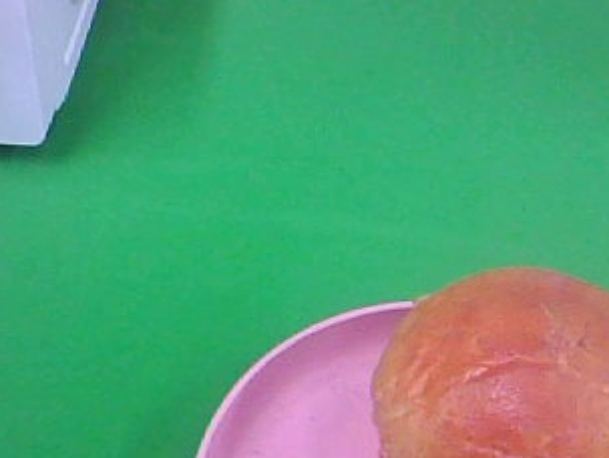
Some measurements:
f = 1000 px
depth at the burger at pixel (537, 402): 33 centimetres.
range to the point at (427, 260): 50 centimetres.
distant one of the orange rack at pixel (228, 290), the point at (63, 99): Not visible.
